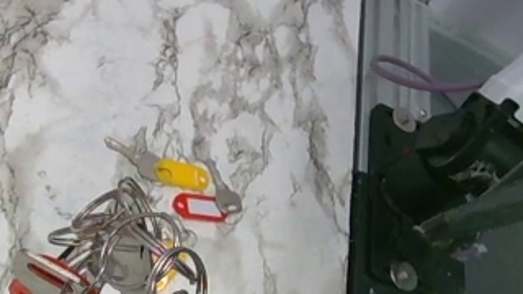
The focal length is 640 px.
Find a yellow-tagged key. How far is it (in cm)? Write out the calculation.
Position in the image: (177, 175)
Opposite edges: (155, 169), (209, 181)
Size in pixels = sqrt((209 - 155)^2 + (181 - 169)^2) = 55 px
Real size ≈ 4.8 cm
Depth = focal length * real size / size in pixels = 640 * 4.8 / 55 = 55.9 cm
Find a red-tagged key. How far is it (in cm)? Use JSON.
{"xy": [192, 208], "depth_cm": 51.5}
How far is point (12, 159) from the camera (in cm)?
46.7
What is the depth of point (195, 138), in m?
0.547
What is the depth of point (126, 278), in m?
0.152
